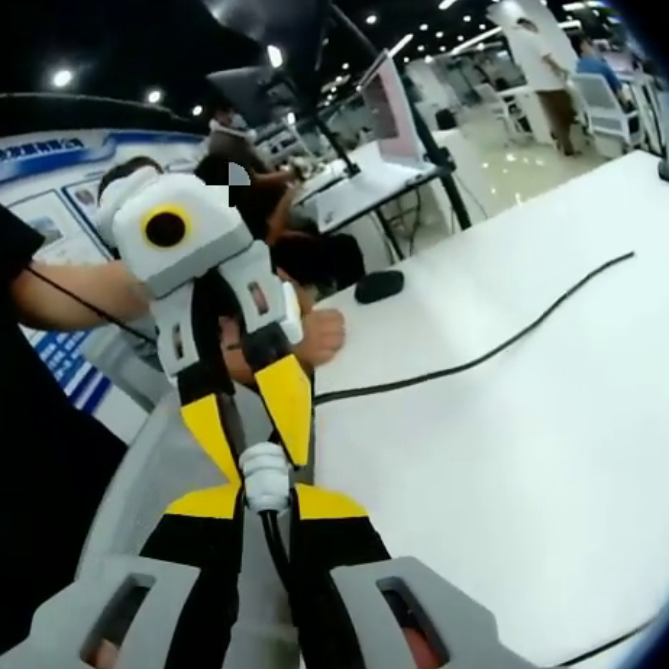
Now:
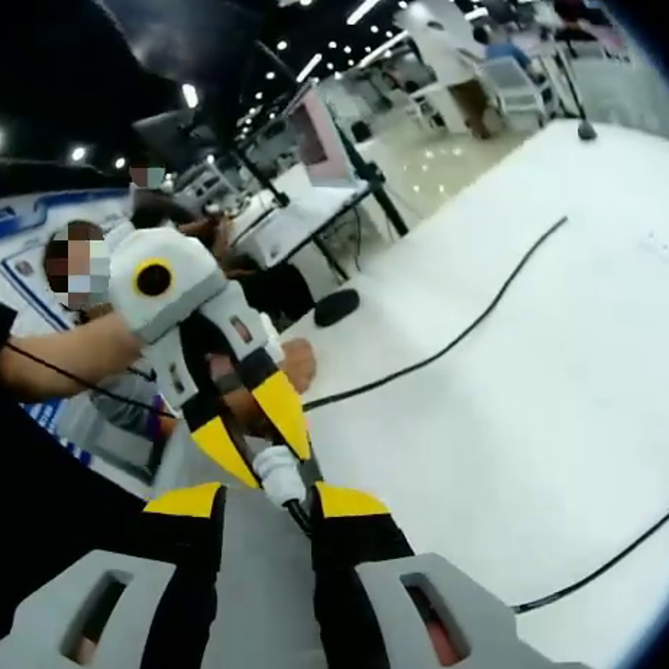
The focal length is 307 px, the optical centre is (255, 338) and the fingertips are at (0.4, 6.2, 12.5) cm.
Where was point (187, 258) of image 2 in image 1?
[207, 210]
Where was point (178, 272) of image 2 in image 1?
[195, 225]
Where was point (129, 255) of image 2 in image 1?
[142, 200]
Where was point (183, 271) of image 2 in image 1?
[200, 223]
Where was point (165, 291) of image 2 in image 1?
[178, 244]
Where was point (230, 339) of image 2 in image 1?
[244, 308]
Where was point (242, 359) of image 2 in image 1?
[252, 333]
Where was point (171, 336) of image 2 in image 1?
[183, 293]
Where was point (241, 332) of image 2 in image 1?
[257, 301]
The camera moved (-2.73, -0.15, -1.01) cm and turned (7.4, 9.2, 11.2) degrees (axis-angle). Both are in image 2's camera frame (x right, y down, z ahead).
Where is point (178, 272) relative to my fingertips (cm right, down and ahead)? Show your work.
In image 1: (195, 225)
Lens distortion: small
Corrected for the turn = (195, 225) rotated by (-7.4, -9.2, -11.2) degrees = (127, 282)
Disparity in x = 127 - 178 = -51 px
Pixels from centre = 127 - 255 = -128 px
Depth = (focal length × move right - pixels from centre × move ahead) / disparity = (307 × (-2.73) - (-128) × (-1.01)) / (-51) = (-838.11 - 129.28) / (-51) = -967.39 / (-51) = 19.0 cm
Right of the camera ≈ -4.9 cm
Down from the camera ≈ -4.2 cm
From the fingertips = (right, down, depth) - fingertips = (-4.9, -4.2, 19.0) - (0.4, 6.2, 12.5) = (-5.3, -10.4, 6.5) cm
If I closed now, would that point be between the fingertips? no
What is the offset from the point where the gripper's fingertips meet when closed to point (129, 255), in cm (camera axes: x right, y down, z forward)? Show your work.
In image 1: (142, 200)
Lens distortion: too large to triangulate
Depth ≈ 17.2 cm
Right of the camera ≈ -7.7 cm
Down from the camera ≈ -5.1 cm
From the fingertips = (right, down, depth) - fingertips = (-7.7, -5.1, 17.2) - (0.4, 6.2, 12.5) = (-8.1, -11.3, 4.7) cm
If I closed now, would that point be between the fingertips? no
